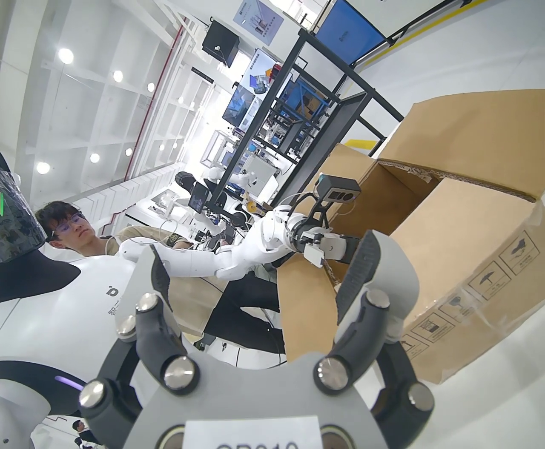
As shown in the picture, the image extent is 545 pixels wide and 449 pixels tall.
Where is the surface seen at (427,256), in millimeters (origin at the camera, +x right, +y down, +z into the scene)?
(191, 45, 243)

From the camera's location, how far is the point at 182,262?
24.35 inches

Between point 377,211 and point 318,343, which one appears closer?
point 318,343

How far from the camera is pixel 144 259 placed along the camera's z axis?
0.099 m

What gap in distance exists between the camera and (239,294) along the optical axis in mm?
1016

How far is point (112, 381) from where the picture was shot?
0.065 m

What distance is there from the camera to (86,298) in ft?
1.130

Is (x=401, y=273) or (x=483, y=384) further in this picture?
(x=483, y=384)

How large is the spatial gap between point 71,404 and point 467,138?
68.1 centimetres

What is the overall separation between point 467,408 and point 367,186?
40.8 cm

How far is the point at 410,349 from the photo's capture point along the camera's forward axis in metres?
0.238

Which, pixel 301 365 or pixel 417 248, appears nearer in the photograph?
pixel 301 365

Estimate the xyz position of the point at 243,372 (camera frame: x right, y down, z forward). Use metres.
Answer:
(-0.008, 0.046, 0.061)

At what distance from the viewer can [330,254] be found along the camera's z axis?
1.123ft

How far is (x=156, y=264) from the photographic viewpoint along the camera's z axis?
9.9cm

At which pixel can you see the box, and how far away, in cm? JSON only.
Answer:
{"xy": [468, 212], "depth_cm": 22.1}

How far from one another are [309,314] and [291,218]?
0.184 metres

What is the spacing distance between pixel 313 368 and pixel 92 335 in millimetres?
418
